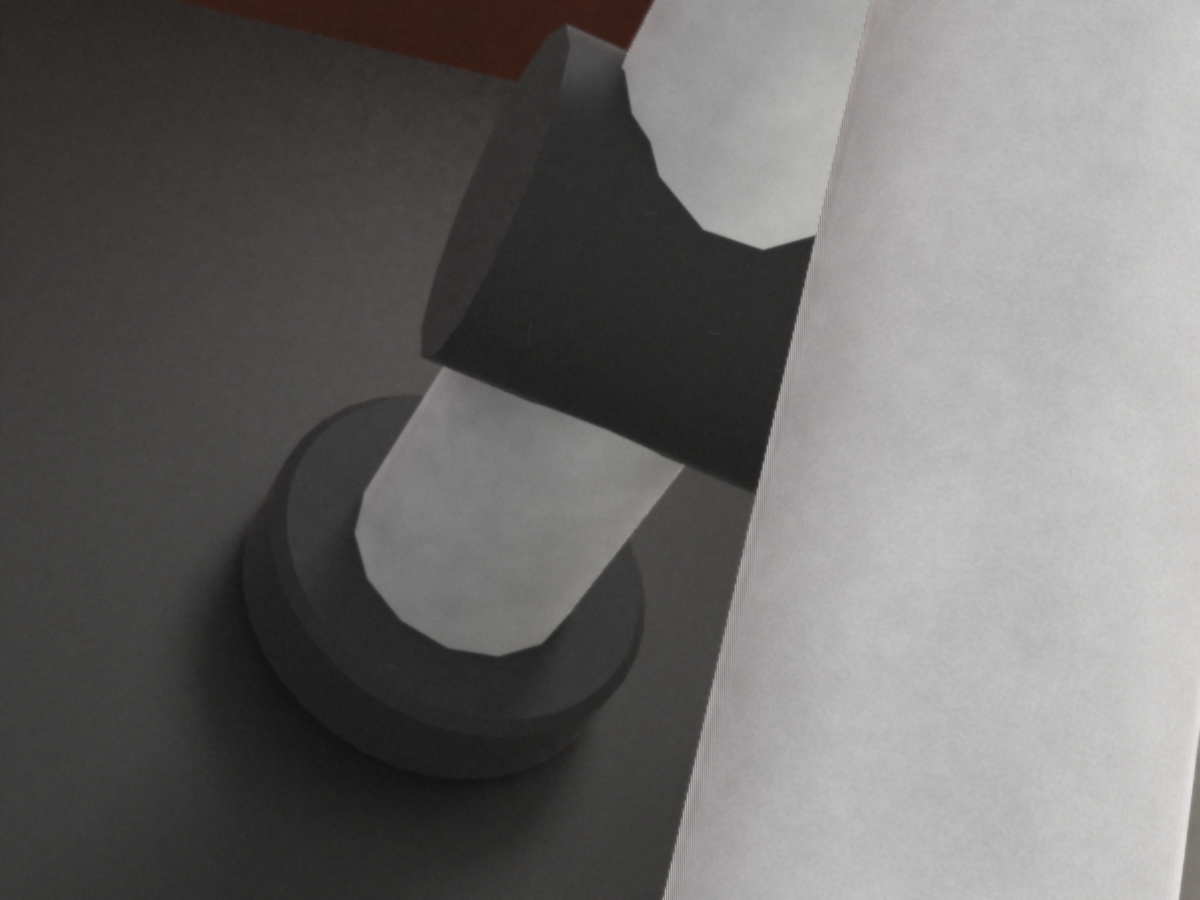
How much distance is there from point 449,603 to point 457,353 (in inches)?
4.75

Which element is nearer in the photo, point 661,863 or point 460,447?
point 460,447

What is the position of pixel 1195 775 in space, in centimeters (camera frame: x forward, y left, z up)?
(69.9, -16.3, -8.9)

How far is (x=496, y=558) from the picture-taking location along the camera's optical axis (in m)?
0.74

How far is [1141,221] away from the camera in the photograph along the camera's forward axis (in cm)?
40.3

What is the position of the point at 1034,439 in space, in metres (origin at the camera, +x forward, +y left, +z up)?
(0.380, -0.065, 0.002)

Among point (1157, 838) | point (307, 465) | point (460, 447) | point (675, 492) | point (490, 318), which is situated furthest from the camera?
point (675, 492)

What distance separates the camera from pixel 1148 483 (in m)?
0.38

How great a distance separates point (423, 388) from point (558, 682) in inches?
5.55

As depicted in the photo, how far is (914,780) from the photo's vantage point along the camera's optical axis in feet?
1.16

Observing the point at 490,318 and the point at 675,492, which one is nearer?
the point at 490,318

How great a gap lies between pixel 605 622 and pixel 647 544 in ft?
0.26

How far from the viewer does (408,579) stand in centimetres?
76.8

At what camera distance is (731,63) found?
63.3cm

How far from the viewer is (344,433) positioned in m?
0.81

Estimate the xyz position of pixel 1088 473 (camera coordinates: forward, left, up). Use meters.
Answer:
(0.379, -0.073, -0.004)

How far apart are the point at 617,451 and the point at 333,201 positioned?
9.95 inches

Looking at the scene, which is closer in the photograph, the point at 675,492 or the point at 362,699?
the point at 362,699

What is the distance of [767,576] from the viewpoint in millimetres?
389

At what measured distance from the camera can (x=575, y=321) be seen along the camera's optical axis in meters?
0.65

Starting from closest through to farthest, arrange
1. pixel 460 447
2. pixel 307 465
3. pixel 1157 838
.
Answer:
pixel 1157 838, pixel 460 447, pixel 307 465

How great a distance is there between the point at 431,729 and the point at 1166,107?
0.41 m

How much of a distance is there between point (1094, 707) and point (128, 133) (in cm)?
60.0
